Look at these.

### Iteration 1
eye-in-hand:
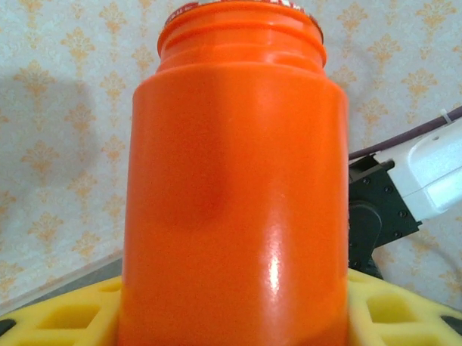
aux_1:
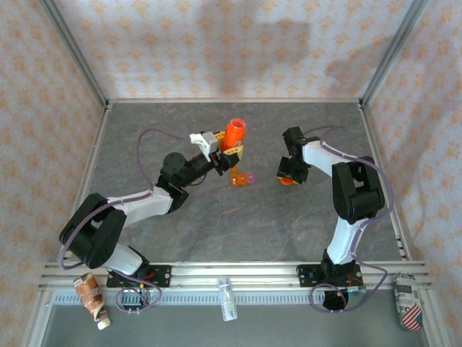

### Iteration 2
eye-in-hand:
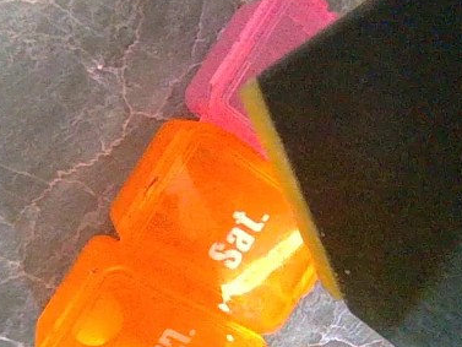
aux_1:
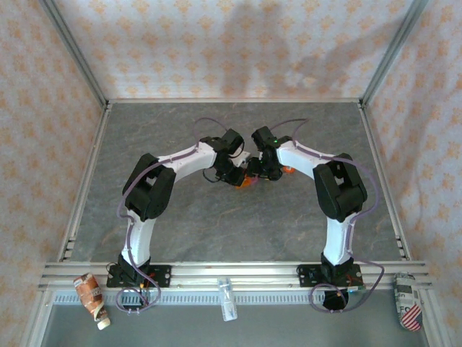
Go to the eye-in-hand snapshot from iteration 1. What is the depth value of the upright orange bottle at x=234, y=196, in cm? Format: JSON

{"result_cm": 5}

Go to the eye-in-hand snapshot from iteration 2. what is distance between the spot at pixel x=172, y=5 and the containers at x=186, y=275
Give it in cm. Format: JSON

{"result_cm": 5}

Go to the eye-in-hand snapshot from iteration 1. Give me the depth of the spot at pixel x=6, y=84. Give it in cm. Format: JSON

{"result_cm": 43}

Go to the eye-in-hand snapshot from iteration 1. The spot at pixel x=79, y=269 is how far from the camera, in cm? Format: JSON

{"result_cm": 58}

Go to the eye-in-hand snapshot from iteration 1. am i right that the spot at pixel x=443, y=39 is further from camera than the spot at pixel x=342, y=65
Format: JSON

{"result": false}

